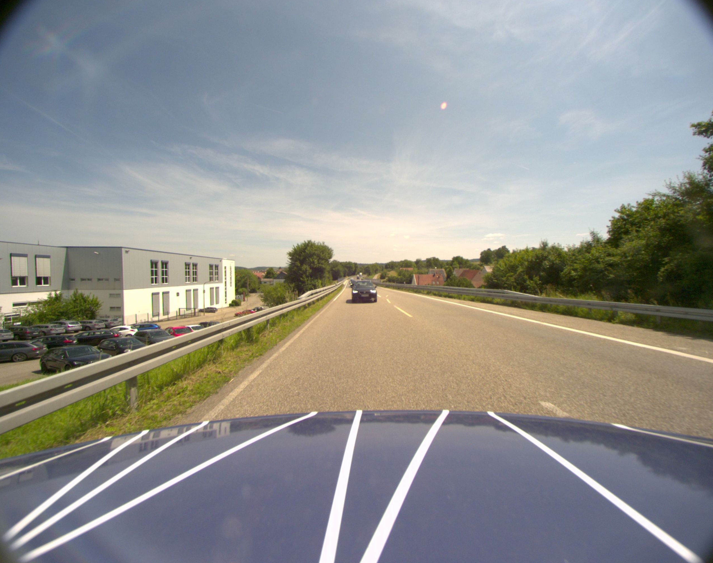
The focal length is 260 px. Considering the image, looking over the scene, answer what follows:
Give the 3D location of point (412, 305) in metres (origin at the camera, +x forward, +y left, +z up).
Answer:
(16.04, -3.54, -1.52)

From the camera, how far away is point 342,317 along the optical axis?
11.7 meters

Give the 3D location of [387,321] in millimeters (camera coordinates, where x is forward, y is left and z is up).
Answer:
(10101, -1230, -1590)

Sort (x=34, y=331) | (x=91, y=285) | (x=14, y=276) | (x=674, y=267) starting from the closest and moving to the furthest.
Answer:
(x=674, y=267), (x=34, y=331), (x=14, y=276), (x=91, y=285)

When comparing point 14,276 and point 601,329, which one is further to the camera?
point 14,276

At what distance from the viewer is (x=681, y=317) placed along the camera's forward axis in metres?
7.43

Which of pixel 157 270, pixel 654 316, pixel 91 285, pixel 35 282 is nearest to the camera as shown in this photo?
pixel 654 316

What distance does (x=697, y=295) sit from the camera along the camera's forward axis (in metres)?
10.0

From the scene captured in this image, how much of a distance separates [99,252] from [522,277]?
6838 cm

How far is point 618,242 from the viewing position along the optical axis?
1643 cm

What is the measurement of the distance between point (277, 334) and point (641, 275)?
16484mm

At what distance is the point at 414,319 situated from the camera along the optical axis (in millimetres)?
10524

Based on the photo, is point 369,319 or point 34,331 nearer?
point 369,319

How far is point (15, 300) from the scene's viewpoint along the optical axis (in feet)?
133

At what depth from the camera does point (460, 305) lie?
15475 mm

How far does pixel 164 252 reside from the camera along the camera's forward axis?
191 ft

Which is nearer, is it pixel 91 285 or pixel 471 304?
pixel 471 304

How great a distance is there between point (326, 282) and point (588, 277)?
39679 mm

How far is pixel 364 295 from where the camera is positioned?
718 inches

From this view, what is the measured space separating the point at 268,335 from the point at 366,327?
10.6 ft

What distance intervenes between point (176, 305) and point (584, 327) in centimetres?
7388

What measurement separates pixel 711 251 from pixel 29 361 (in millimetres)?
39234

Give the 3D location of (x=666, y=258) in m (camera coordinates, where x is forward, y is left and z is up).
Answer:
(11.48, -14.16, 1.06)
